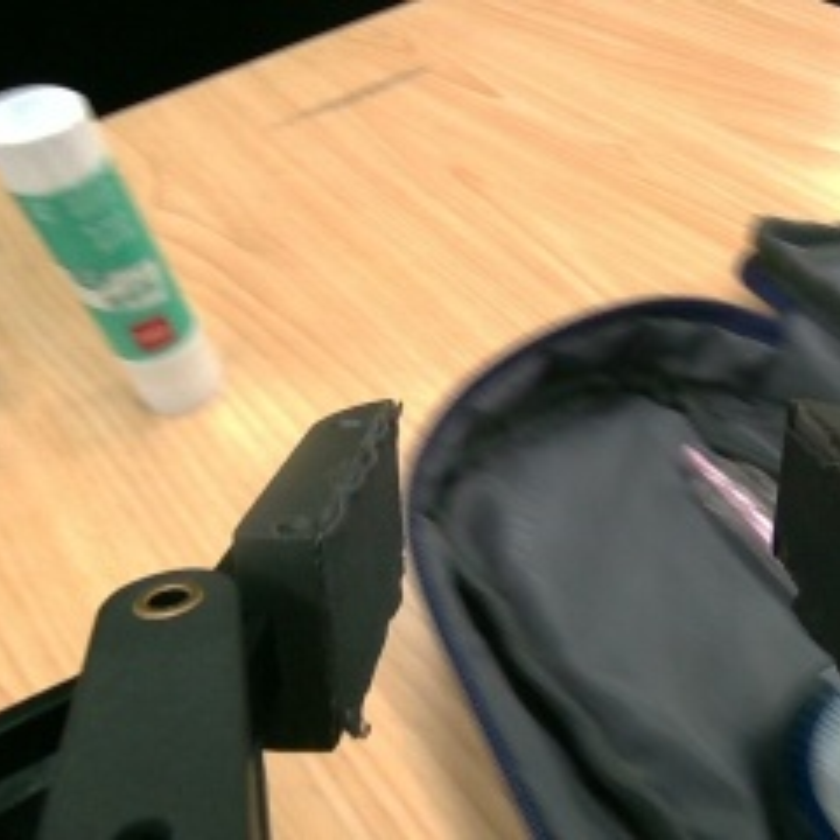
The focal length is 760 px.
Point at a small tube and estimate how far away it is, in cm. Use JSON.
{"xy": [29, 127], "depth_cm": 17.4}
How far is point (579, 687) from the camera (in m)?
0.15
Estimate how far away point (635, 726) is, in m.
0.15
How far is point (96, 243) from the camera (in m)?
0.19
